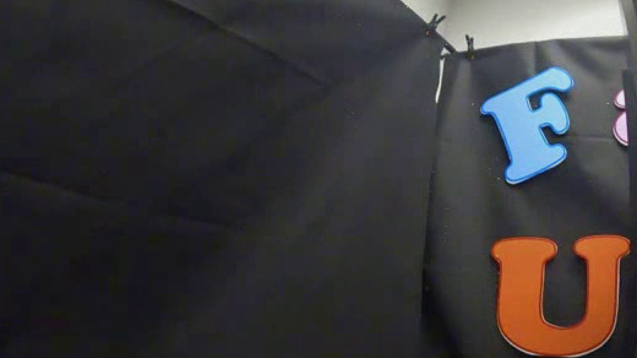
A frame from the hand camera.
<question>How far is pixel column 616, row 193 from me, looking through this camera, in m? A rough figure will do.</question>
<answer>0.68</answer>
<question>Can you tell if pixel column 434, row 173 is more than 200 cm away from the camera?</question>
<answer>No</answer>
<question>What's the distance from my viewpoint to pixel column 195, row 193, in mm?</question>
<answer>589</answer>
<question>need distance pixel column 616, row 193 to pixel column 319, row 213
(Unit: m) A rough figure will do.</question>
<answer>0.66</answer>
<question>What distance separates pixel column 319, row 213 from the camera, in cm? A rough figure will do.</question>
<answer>73</answer>
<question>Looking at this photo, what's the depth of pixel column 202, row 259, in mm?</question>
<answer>580</answer>
